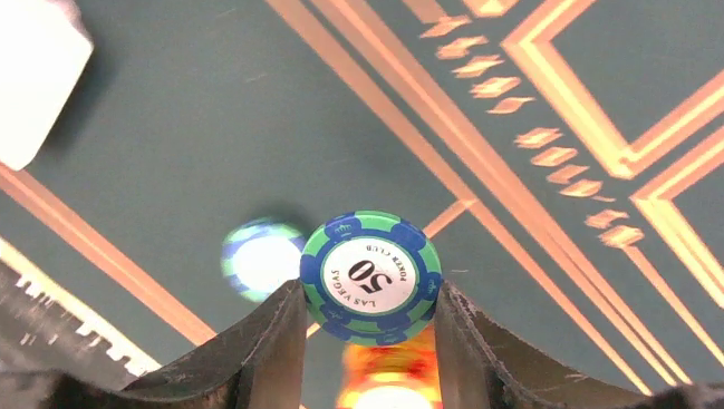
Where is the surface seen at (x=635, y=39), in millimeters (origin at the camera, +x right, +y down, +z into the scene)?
(110, -66, 194)

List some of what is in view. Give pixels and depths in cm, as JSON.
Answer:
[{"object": "teal poker chip", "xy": [372, 275], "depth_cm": 13.2}]

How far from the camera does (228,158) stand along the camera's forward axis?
0.225 m

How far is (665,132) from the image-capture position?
0.669ft

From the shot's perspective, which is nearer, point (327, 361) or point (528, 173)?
point (528, 173)

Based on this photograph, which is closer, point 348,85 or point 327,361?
point 348,85

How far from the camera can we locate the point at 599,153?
0.209m

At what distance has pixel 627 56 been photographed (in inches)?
7.72

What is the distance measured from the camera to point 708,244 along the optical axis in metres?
0.218

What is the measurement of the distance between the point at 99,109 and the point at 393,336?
0.565ft

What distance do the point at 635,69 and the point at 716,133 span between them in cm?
4.7

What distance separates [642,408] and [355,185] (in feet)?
0.619

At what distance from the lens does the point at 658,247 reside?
221mm

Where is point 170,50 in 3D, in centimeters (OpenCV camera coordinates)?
(-8.2, -6.5, 21.2)

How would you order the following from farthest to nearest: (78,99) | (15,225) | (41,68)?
(15,225) → (78,99) → (41,68)

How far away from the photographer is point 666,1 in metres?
0.189

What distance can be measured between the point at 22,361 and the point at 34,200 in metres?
0.101

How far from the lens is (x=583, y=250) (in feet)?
0.735
